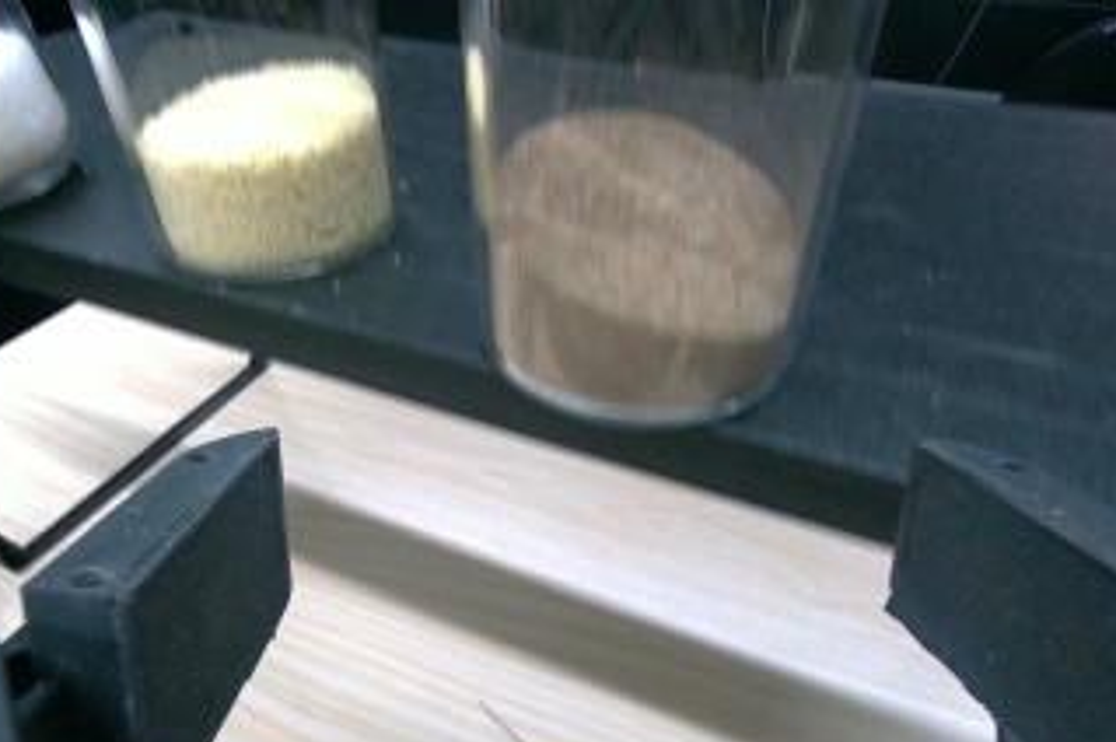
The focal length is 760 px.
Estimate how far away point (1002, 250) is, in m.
0.17
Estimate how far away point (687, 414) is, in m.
0.12
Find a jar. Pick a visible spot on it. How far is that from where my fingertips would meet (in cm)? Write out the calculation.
Where the fingertips would meet: at (580, 463), depth ≈ 11.2 cm
Jar: at (662, 113), depth ≈ 9.8 cm
Ahead = object depth - fingertip depth = 9.8 - 11.2 = -1.4 cm
Right of the fingertips ≈ 1.0 cm
Down from the fingertips ≈ -4.6 cm
Straight-line distance = sqrt(ahead^2 + right^2 + down^2) = sqrt((-1.4)^2 + 1.0^2 + (-4.6)^2) = 4.9 cm
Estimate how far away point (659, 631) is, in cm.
35.1
